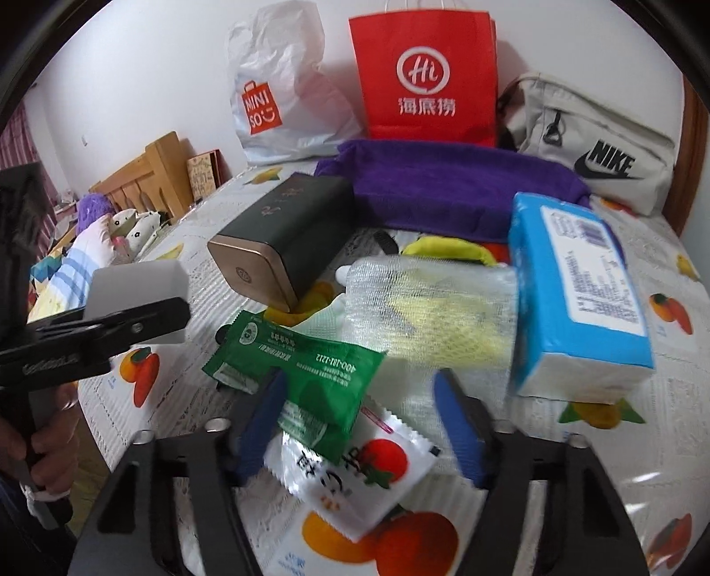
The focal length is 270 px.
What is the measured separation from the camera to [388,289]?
0.462 ft

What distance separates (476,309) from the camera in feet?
0.398

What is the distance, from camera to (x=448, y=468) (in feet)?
0.398

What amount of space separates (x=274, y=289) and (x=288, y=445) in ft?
0.386

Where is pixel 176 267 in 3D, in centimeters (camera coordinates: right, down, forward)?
(-11.4, -2.1, 14.1)

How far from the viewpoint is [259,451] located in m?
0.075

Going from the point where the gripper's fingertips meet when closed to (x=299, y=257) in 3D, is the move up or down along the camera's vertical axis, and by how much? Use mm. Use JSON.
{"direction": "up", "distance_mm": 69}

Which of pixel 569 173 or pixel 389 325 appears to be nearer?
pixel 389 325

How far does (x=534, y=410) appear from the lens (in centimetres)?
13.5

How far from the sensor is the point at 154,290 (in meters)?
0.134

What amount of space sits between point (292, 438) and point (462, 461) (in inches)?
3.13

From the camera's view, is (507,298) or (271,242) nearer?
(507,298)

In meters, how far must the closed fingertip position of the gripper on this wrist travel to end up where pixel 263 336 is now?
0.062

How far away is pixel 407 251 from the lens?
19.0 cm

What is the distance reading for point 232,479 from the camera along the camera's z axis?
0.193 ft

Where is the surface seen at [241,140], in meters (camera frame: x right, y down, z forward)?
(-0.250, -0.337, 0.460)

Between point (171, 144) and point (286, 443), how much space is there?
100.4cm

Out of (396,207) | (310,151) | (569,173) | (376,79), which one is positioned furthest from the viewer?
(310,151)

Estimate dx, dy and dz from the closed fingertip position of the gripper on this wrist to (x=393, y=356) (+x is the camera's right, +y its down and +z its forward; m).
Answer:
(0.015, -0.010, 0.002)

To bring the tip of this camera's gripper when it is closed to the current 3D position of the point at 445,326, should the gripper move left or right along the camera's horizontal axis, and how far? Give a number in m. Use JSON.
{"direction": "right", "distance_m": 0.039}

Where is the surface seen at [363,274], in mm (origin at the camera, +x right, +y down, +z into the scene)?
(1, -15, 148)

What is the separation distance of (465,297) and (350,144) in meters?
0.367

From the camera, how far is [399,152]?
0.379 metres

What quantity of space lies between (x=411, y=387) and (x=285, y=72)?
47.0cm

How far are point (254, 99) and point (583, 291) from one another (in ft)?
1.714

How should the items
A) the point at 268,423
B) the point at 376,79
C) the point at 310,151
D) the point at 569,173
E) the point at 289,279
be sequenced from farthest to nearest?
the point at 310,151
the point at 376,79
the point at 569,173
the point at 289,279
the point at 268,423

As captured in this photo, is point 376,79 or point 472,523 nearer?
point 472,523
